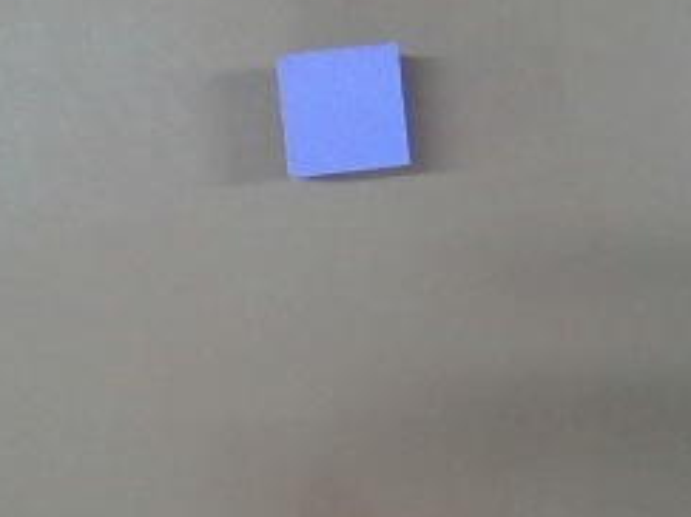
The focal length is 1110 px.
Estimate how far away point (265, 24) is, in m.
0.60
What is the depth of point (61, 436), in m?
0.62
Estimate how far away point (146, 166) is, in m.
0.60
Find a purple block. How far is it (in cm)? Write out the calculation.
Position in the image: (342, 92)
Opposite edges: (337, 48), (350, 172)
Size in the image = sqrt((350 - 337)^2 + (172 - 48)^2) = 125 px
Actual size ≈ 6.1 cm
Distance = focal length * actual size / size in the image = 1110 * 6.1 / 125 = 54.2 cm
